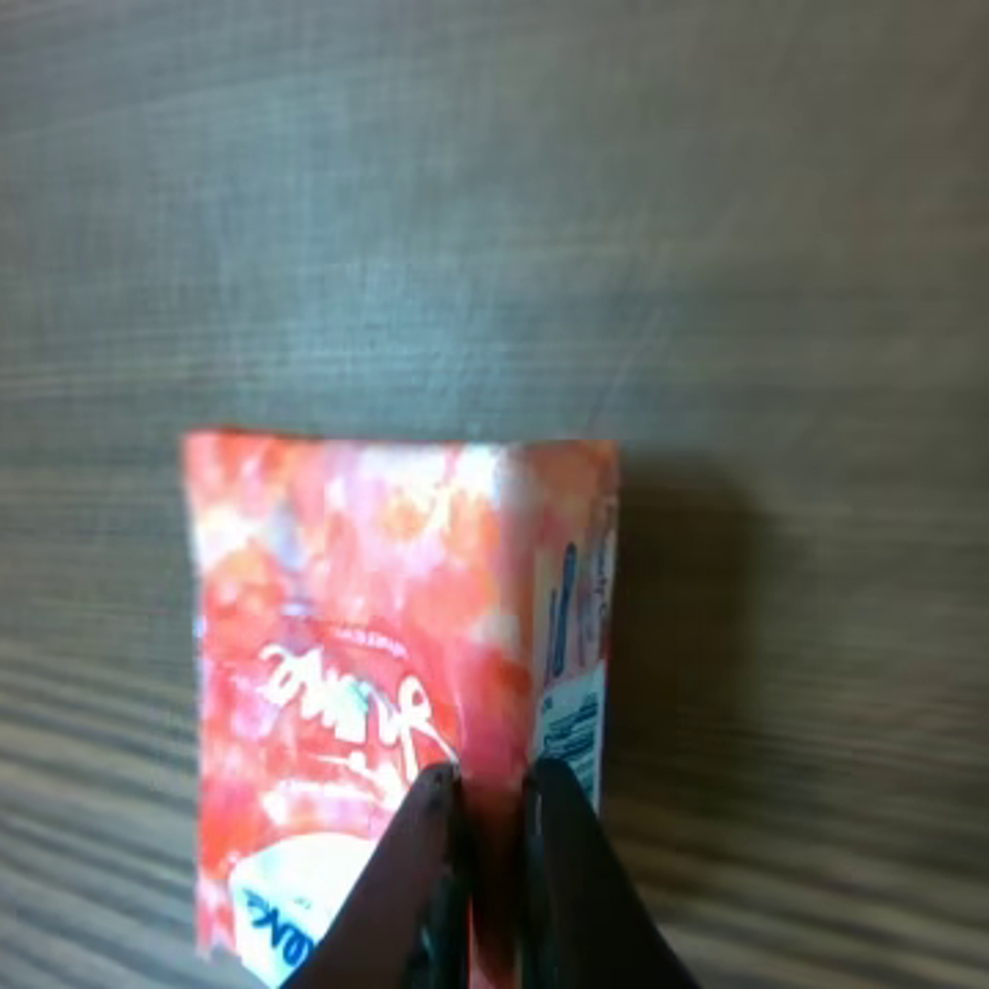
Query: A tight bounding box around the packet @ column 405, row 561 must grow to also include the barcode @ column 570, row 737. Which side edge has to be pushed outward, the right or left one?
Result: right
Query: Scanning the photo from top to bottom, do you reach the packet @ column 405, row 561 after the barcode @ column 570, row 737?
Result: no
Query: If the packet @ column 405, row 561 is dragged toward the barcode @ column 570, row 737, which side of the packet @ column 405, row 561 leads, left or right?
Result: right
